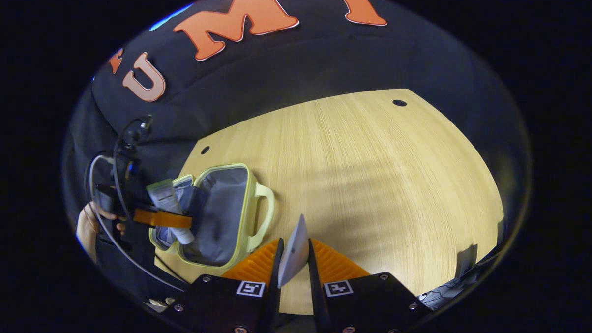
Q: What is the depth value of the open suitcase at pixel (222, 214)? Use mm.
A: 380 mm.
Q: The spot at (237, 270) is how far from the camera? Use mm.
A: 77 mm.
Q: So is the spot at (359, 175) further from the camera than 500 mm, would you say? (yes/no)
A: No.
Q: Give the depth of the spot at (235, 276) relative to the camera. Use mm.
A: 69 mm.
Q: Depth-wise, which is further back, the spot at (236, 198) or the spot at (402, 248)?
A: The spot at (236, 198).
